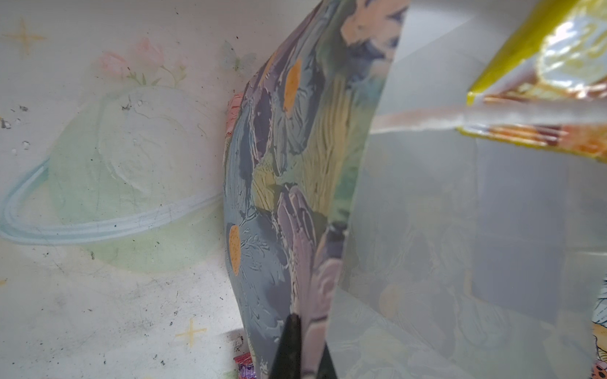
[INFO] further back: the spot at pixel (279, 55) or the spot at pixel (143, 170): The spot at pixel (143, 170)
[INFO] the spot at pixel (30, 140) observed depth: 23.1 centimetres
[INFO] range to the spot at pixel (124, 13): 25.5 centimetres
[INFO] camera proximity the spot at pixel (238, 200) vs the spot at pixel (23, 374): The spot at pixel (238, 200)
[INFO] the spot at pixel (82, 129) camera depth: 24.5 centimetres
